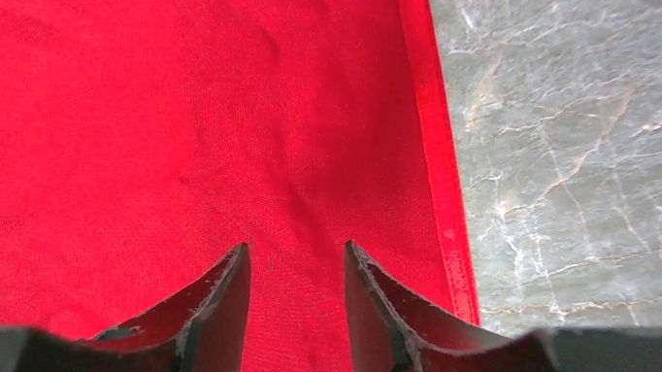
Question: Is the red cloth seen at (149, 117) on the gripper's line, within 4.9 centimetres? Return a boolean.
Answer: false

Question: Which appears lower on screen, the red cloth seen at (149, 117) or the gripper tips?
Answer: the gripper tips

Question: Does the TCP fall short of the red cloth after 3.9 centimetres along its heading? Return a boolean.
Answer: true

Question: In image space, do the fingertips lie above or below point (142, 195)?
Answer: below

